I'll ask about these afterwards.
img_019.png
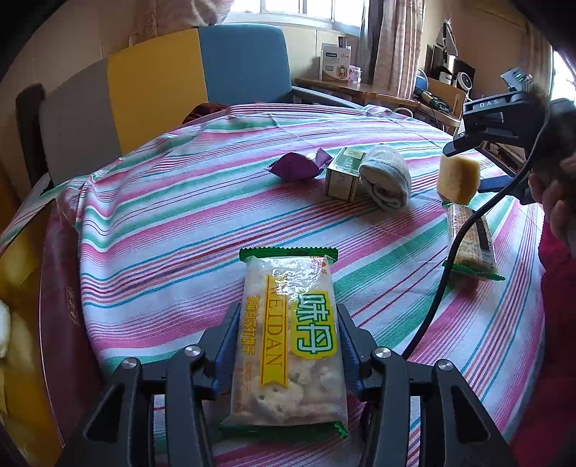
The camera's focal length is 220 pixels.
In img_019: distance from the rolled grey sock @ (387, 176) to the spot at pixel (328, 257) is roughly 10.0 cm
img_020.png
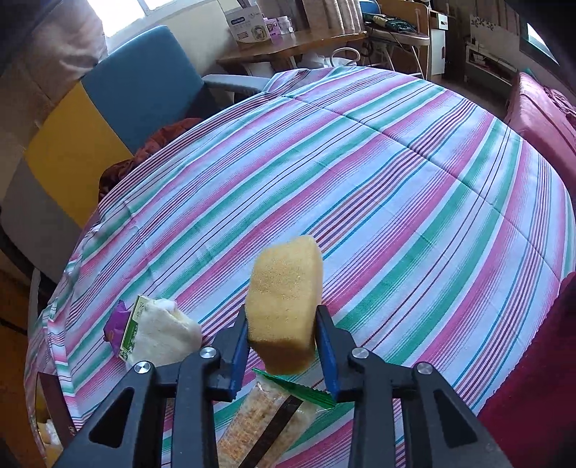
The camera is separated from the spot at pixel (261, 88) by 41.4 cm.
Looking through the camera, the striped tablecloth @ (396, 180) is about 19.5 cm away.
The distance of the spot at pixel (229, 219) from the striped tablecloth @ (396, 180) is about 17.9 cm.
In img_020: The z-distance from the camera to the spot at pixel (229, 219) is 23.1 cm.
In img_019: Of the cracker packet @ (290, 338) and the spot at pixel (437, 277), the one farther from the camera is the spot at pixel (437, 277).
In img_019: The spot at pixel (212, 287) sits 13.6 cm from the camera.
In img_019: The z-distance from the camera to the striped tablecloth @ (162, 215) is 18.3 cm.
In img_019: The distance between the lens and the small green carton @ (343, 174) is 19.0 cm.
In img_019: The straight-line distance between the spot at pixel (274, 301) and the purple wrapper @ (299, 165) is 15.3 cm.
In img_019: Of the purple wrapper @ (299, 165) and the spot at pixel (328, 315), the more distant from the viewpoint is the purple wrapper @ (299, 165).
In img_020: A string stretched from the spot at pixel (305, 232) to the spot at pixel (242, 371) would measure 13.8 cm.
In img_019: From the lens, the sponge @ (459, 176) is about 18.3 cm away.
